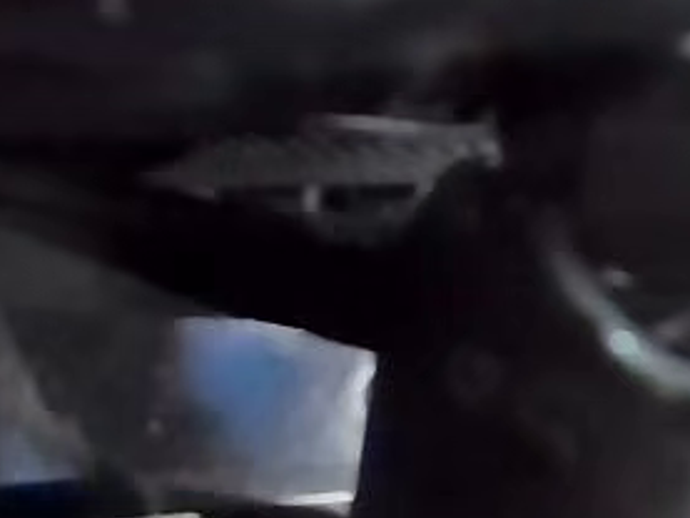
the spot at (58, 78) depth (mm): 61
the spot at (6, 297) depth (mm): 84
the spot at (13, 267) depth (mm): 83
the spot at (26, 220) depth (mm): 80
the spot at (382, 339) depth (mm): 70
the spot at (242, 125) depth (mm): 69
